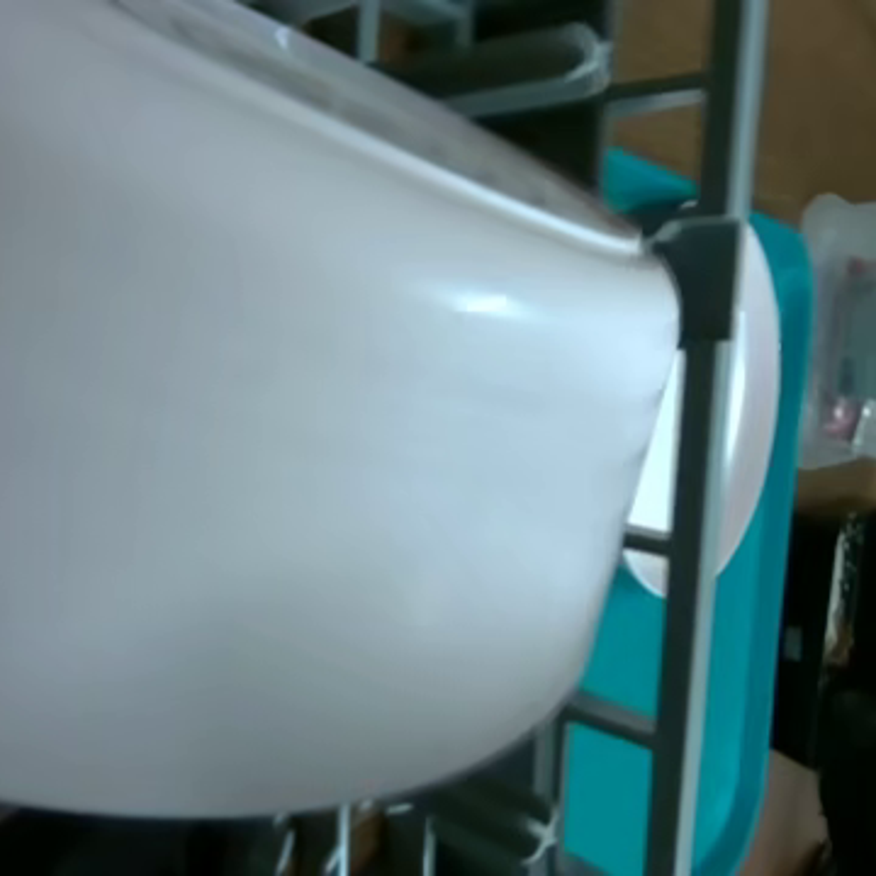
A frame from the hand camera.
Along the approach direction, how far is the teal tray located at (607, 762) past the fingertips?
~7.9 in

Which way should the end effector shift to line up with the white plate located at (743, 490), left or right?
Right

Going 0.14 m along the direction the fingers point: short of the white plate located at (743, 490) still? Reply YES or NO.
YES

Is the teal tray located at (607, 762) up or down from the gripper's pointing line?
Down

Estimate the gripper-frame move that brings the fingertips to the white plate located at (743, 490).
Right: 4.4 in, down: 6.0 in, forward: 12.7 in

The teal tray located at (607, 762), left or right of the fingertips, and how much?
Right: 1.1 in

